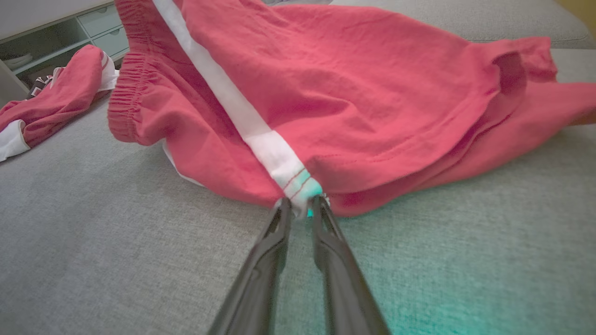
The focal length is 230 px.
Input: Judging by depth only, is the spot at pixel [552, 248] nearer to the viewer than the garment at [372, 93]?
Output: Yep
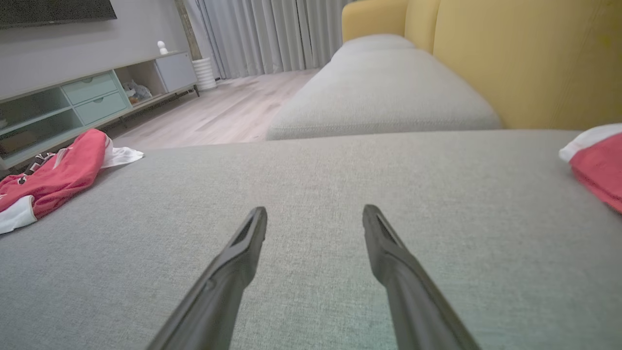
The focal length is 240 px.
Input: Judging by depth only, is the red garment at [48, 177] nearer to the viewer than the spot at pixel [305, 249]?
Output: Nope
